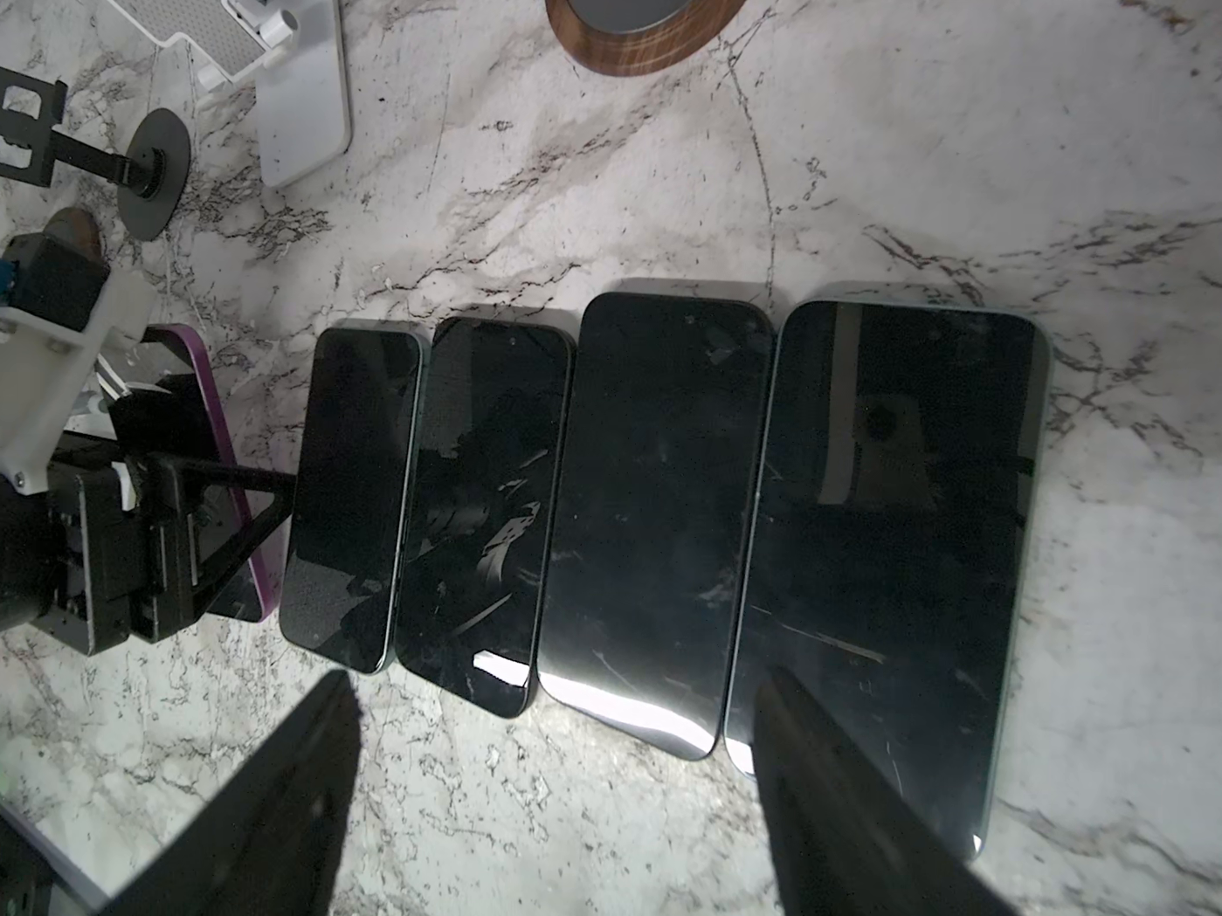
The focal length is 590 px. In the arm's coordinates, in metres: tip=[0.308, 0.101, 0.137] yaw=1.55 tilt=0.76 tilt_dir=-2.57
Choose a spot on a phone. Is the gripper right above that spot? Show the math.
Phone: pixel (910, 395)
Spot straight below the gripper: (707, 578)
Offset right in the image ≈ 0.063 m
Offset up in the image ≈ 0.054 m
Image right, in the arm's axes = (cos(yaw), sin(yaw)) = (cos(1.55), sin(1.55)) = (0.021, 1.000)
Image up, in the arm's axes = (-sin(yaw), cos(yaw)) = (-1.000, 0.021)
Move = offset right * image right + offset up * image up = 0.063 * (0.021, 1.000) + 0.054 * (-1.000, 0.021) = (-0.053, 0.064) m
Goal = tip + move = (0.308, 0.101) + (-0.053, 0.064) = (0.255, 0.165) m
Length of the move = sqrt((-0.053)^2 + 0.064^2) = 0.083 m
Lined up (within 0.02 m)? 0.083 >= 0.02, so no
